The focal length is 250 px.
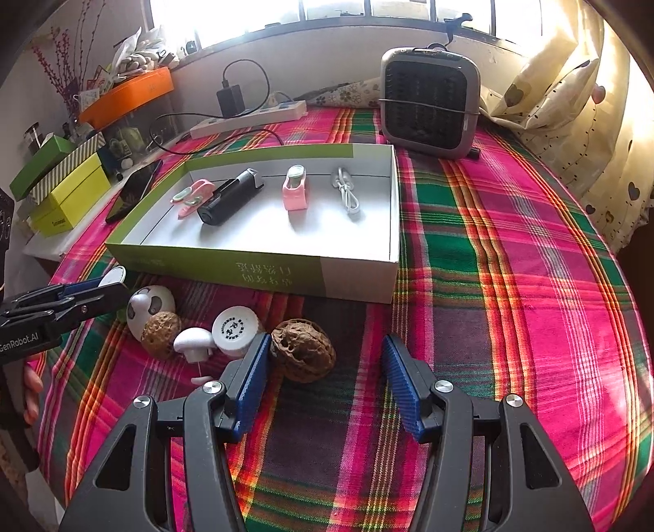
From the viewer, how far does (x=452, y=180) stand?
223 millimetres

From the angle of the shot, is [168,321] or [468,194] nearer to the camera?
[168,321]

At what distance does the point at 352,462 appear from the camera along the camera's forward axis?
9.0 centimetres

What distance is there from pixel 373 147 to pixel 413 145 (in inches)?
3.50

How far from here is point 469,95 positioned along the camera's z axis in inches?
7.03

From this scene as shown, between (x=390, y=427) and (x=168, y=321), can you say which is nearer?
(x=390, y=427)

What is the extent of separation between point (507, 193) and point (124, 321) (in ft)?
1.238

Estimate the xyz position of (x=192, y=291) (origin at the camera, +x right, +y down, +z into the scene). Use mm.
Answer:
(-95, 12, 163)

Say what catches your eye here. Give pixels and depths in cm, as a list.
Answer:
- walnut (302, 349): 10.8 cm

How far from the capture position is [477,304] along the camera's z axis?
134 millimetres

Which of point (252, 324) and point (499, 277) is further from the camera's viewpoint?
point (499, 277)

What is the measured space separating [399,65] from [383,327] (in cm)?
26.9

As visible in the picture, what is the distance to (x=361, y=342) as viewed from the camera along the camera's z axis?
5.08 inches

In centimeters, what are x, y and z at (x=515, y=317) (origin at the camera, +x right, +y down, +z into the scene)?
(11.9, 2.7, 12.3)

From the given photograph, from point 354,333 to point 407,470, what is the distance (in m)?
0.078

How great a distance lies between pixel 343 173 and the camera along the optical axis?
21.0cm

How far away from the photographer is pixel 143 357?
0.131 metres

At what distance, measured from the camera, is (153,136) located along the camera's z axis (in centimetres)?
46.0
